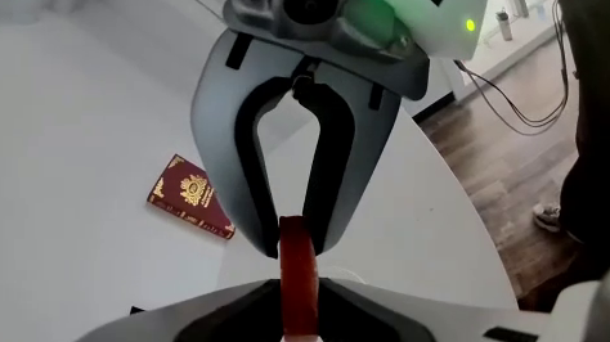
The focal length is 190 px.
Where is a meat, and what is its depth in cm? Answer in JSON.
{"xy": [297, 279], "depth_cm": 7.2}
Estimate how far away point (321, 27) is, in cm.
7.0
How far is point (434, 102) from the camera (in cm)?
79.7
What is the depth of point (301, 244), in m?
0.081
